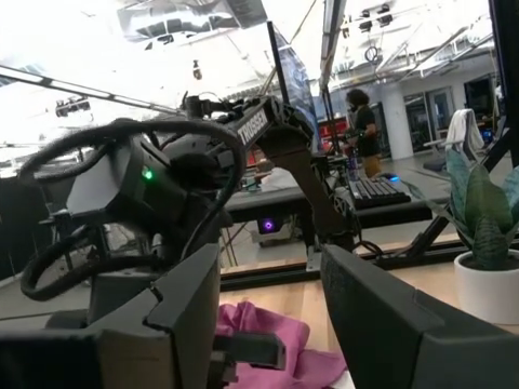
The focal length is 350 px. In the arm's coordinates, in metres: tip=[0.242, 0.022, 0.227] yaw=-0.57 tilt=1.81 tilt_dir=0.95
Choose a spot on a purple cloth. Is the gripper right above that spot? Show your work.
Purple cloth: at (315, 367)
Going straight down, the gripper lands: below the image
Gap right in the image ≈ 0.028 m
Gap up in the image ≈ 0.295 m
Image right, in the arm's axes = (cos(yaw), sin(yaw)) = (cos(-0.57), sin(-0.57)) = (0.842, -0.540)
Image up, in the arm's axes = (-sin(yaw), cos(yaw)) = (0.540, 0.842)
Move = gap right × image right + gap up × image up = 0.028 × (0.842, -0.540) + 0.295 × (0.540, 0.842) = (0.183, 0.233) m
New position = tip + move = (0.242, 0.022) + (0.183, 0.233) = (0.425, 0.255) m
Distance to move = √(0.183² + 0.233²) = 0.296 m
Lined up (within 0.02 m)? 0.296 ≥ 0.02, so no
